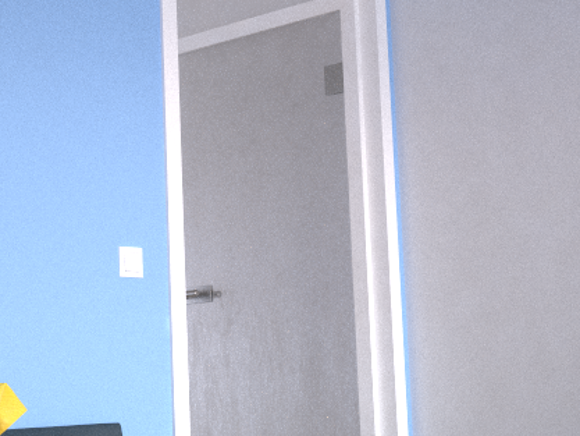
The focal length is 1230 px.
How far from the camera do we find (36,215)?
3.02 m

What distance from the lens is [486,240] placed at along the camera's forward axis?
12.9 ft

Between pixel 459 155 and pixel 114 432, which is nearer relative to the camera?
pixel 114 432

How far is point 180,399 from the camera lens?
3293 millimetres

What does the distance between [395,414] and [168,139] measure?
125 cm

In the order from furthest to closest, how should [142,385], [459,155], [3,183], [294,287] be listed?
1. [294,287]
2. [459,155]
3. [142,385]
4. [3,183]

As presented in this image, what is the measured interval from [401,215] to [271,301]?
1.83ft

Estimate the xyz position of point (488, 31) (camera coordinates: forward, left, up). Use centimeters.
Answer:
(398, -63, 59)

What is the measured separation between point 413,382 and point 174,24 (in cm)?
145

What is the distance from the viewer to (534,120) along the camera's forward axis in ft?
12.6

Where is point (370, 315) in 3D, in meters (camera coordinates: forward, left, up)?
(4.07, -0.26, -0.32)

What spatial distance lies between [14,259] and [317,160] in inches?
60.6

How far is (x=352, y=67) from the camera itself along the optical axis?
4.18 metres

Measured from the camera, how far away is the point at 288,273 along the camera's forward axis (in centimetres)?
430

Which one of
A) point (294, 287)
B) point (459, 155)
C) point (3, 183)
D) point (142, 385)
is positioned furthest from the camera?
point (294, 287)

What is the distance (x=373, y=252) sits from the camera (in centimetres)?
411

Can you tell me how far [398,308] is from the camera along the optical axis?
4068 mm

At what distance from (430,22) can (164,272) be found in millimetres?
1388

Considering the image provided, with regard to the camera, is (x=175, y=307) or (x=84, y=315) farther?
(x=175, y=307)

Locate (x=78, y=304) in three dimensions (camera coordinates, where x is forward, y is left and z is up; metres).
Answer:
(3.09, 0.54, -0.22)

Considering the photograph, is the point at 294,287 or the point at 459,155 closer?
the point at 459,155

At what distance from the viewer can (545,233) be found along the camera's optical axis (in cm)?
379

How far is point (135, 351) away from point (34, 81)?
75cm
